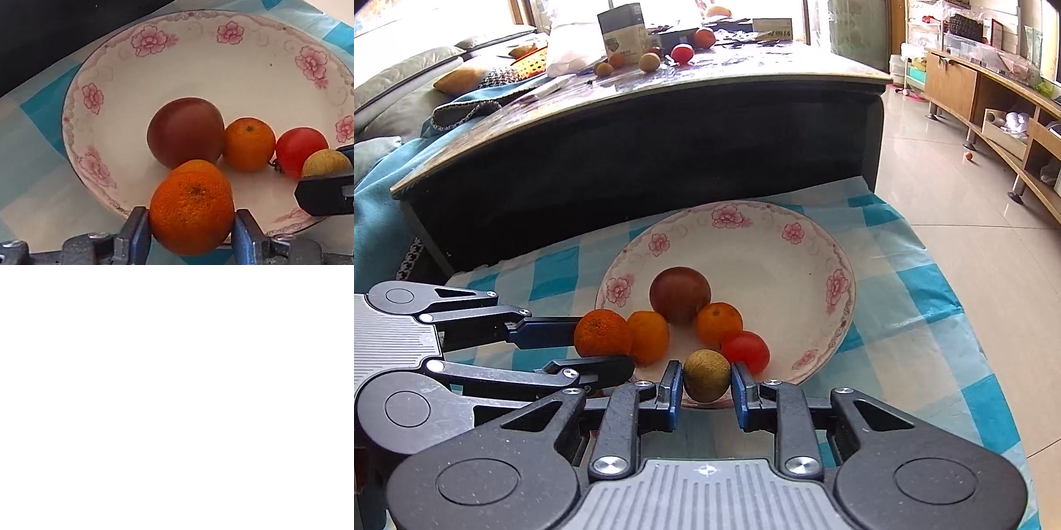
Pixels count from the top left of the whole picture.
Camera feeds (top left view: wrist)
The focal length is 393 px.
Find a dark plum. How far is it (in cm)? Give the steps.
Position in the image: (185, 132)
Endpoints: (146, 138), (224, 126)
Apparent span = sqrt((224 - 146)^2 + (138 - 126)^2) = 79 px
Physical span: about 4.1 cm
Distance = focal length * physical span / apparent span = 393 * 4.1 / 79 = 20.4 cm
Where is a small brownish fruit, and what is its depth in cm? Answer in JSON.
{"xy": [325, 163], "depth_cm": 16.6}
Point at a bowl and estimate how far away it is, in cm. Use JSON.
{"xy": [241, 56], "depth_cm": 28.0}
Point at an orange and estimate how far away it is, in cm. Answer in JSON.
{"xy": [192, 214], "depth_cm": 13.9}
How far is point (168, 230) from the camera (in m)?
0.14
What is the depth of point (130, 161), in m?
0.22
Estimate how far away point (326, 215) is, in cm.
15.4
